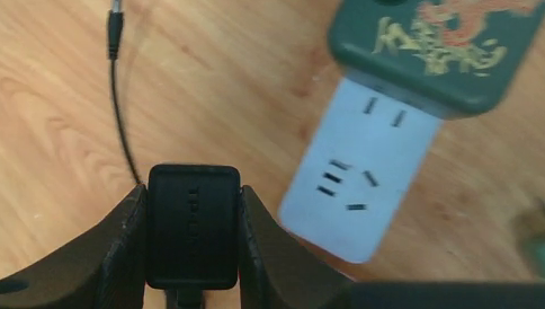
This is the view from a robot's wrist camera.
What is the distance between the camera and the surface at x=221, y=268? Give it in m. 0.129
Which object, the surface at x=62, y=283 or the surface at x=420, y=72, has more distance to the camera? surface at x=420, y=72
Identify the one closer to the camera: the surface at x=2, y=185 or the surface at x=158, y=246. surface at x=158, y=246
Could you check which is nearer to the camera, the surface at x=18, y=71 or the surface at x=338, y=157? surface at x=338, y=157
